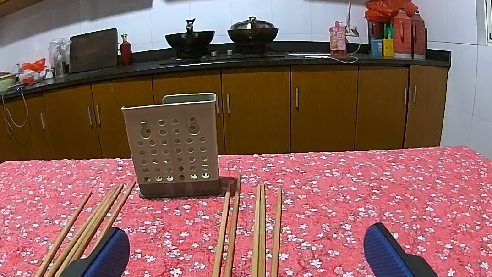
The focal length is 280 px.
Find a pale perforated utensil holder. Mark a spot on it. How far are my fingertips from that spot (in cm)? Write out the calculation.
Where the fingertips would meet: at (249, 224), depth ≈ 12.9 cm
Pale perforated utensil holder: at (177, 147), depth ≈ 38.9 cm
Forward = object depth - fingertip depth = 38.9 - 12.9 = 26.0 cm
Right of the fingertips ≈ -9.9 cm
Down from the fingertips ≈ -3.5 cm
Total distance = sqrt(forward^2 + right^2 + down^2) = sqrt(26.0^2 + (-9.9)^2 + (-3.5)^2) = 28.0 cm
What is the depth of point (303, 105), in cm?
155.7
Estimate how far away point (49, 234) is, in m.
0.304
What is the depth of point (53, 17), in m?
1.719
